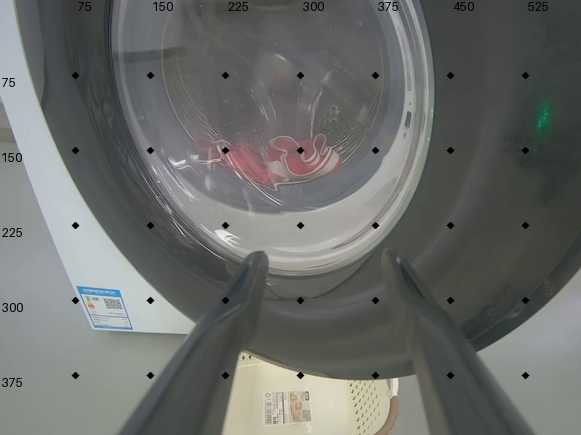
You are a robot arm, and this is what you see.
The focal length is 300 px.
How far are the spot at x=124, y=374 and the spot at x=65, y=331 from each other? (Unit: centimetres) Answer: 16.7 centimetres.
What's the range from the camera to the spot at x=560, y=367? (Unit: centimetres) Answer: 57.3 centimetres.
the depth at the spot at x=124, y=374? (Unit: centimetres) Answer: 54.4 centimetres.
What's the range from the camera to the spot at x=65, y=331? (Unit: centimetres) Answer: 60.5 centimetres.
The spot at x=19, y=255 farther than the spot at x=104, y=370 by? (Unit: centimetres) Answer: 20.5 centimetres.
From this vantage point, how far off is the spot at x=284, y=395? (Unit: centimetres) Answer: 51.9 centimetres.
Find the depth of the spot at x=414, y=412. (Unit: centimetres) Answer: 49.5 centimetres.
